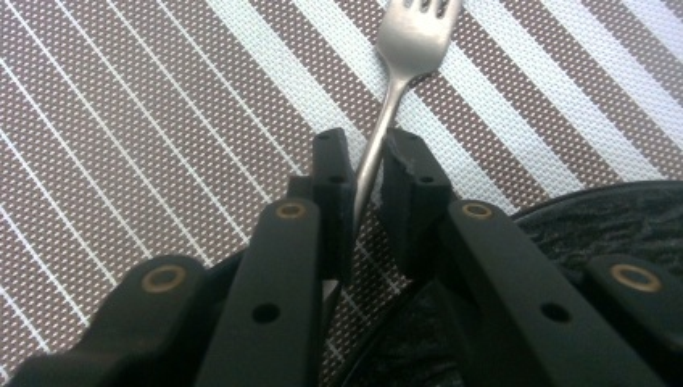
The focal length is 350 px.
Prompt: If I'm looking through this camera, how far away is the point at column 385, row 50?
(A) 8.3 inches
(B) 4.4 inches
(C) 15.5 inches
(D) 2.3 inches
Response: B

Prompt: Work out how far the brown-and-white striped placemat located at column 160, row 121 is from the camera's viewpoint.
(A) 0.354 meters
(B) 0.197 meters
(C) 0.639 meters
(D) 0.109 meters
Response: D

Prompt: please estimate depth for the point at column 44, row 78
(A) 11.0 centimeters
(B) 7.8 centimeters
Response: A

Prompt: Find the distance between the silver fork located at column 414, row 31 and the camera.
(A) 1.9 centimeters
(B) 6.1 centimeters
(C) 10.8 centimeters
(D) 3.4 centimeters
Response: C

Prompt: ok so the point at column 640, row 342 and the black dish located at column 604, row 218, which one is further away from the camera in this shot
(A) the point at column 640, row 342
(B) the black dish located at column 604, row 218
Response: B

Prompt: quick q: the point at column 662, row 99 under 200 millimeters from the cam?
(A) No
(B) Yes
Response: B

